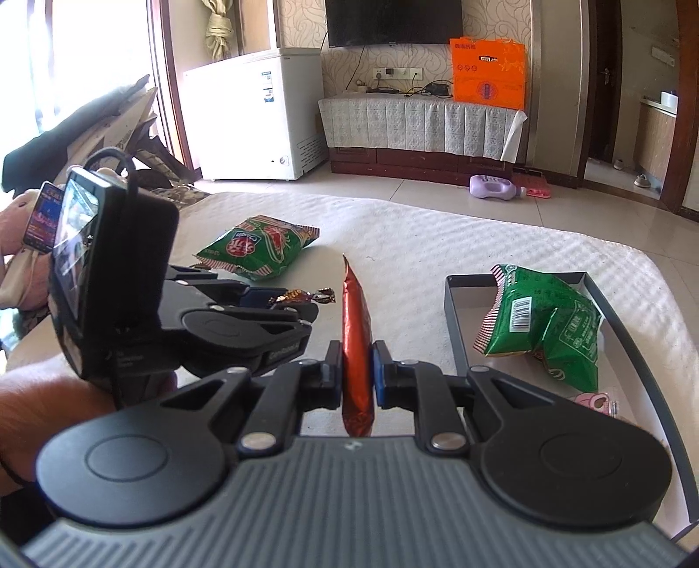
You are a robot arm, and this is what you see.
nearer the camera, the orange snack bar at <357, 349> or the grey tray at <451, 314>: orange snack bar
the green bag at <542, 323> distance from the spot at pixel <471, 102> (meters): 1.704
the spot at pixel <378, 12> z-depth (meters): 1.651
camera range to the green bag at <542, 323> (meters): 0.216
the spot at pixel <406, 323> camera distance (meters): 0.324
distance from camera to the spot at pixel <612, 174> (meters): 2.127
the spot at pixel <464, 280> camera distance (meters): 0.311
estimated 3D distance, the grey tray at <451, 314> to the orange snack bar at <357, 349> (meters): 0.184
